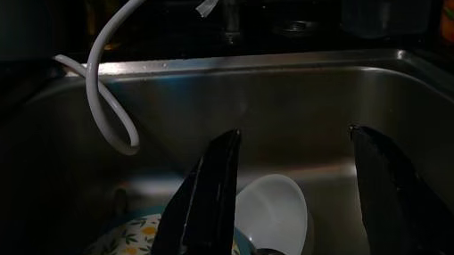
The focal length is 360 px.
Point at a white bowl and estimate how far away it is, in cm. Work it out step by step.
Position in the image: (271, 211)
Edges: (259, 248), (289, 178)
Size in the image = √((289 - 259)² + (248 - 178)²) = 76 px
Physical size ≈ 10.2 cm
Distance = focal length × physical size / size in the image = 360 × 10.2 / 76 = 48.3 cm
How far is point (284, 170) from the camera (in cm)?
59.8
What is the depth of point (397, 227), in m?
0.075
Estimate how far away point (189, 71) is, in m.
0.539
